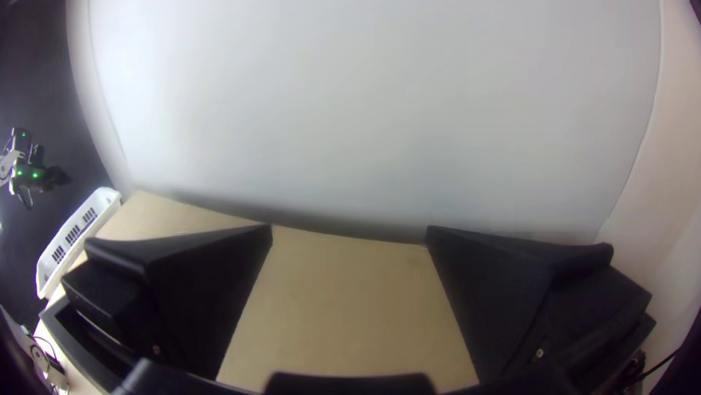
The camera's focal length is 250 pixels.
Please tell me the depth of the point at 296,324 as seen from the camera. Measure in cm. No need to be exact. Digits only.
33

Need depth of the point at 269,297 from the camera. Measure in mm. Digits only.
366

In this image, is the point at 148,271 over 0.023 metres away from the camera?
yep

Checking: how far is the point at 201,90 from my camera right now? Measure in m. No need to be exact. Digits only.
0.51

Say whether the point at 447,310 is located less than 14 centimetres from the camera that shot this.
nope

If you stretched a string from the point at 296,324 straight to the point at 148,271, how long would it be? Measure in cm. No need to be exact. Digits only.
36

